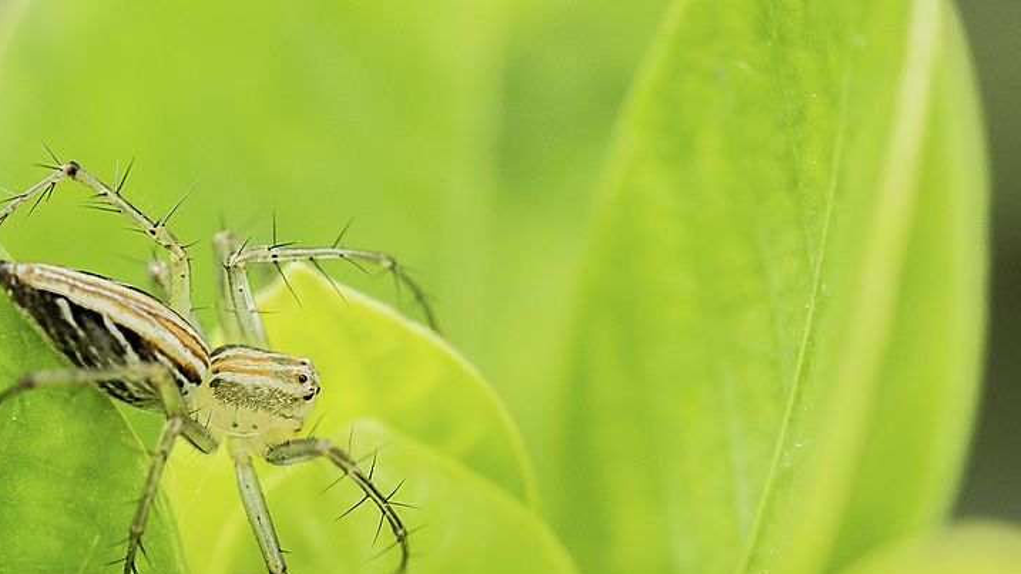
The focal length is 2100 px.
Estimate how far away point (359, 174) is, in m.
0.068
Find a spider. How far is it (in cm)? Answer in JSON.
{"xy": [185, 369], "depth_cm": 6.9}
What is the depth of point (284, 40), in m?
0.066
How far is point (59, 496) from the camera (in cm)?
4.8
